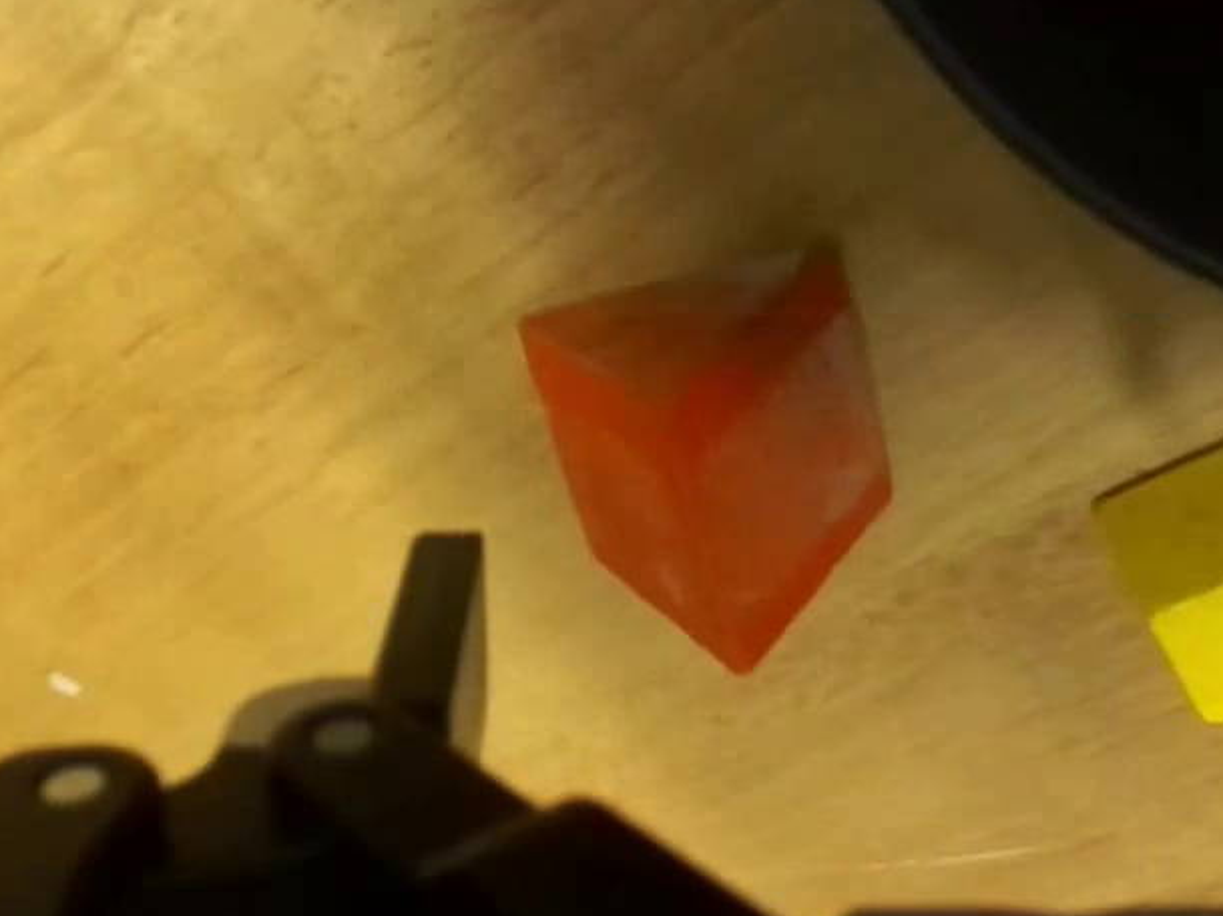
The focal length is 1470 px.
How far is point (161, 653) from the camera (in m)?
0.24
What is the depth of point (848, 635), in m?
0.23
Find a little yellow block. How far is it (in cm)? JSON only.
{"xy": [1207, 559], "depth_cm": 20.0}
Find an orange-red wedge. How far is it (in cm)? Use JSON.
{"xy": [721, 469], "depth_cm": 17.7}
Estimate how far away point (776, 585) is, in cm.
18.8
